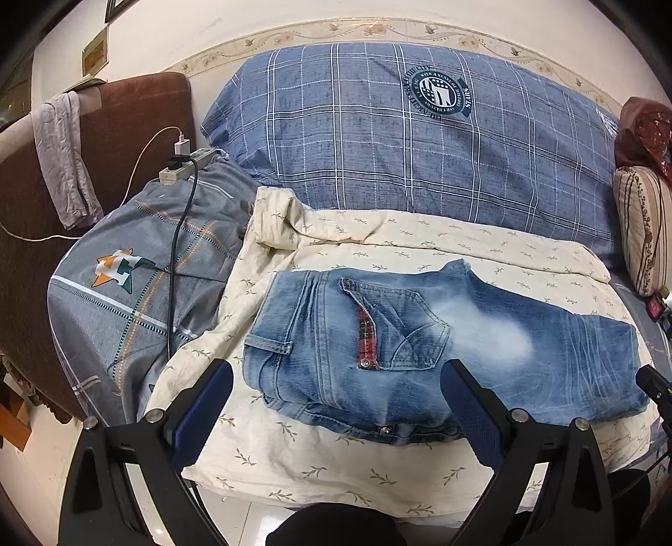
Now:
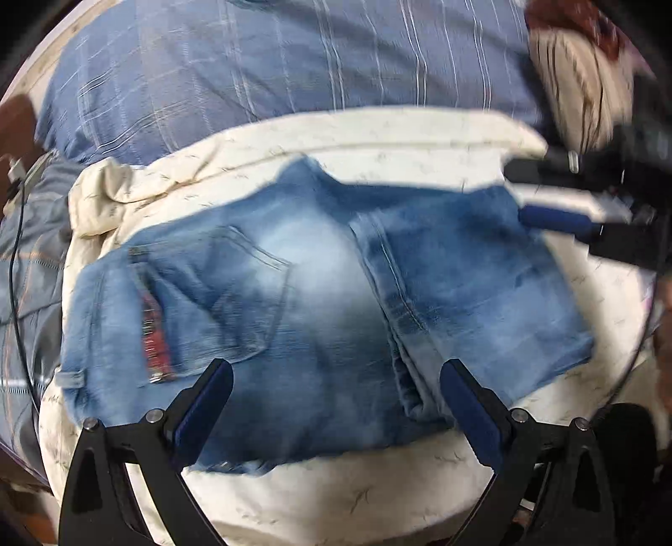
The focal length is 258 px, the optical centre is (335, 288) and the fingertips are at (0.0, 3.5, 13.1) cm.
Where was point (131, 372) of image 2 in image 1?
[341, 357]
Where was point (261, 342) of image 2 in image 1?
[432, 363]
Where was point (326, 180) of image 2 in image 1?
[473, 278]
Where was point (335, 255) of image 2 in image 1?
[475, 328]
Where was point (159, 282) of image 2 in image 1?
[372, 309]
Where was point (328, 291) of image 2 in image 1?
[468, 346]
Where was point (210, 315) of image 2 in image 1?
[406, 340]
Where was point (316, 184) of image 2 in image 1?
[467, 279]
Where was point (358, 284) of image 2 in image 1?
[486, 347]
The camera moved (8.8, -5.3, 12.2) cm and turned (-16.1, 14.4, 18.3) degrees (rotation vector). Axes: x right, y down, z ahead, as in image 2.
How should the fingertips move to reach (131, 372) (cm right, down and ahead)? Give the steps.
Same point in image 1: (341, 357)
Lens distortion: too large to triangulate
Depth ~ 12.1 cm
Right of the camera ~ -13.1 cm
Down from the camera ~ 5.4 cm
From the fingertips = (right, down, depth) - fingertips = (-13.1, 5.4, 12.1) - (0.0, 3.5, 13.1) = (-13.1, 1.9, -1.0) cm
Between the fingers? no
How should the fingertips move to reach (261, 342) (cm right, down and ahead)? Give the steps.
Same point in image 1: (432, 363)
Lens distortion: too large to triangulate
Depth ~ 15.1 cm
Right of the camera ~ -4.5 cm
Down from the camera ~ 3.3 cm
From the fingertips = (right, down, depth) - fingertips = (-4.5, 3.3, 15.1) - (0.0, 3.5, 13.1) = (-4.5, -0.2, 2.0) cm
Between the fingers? no
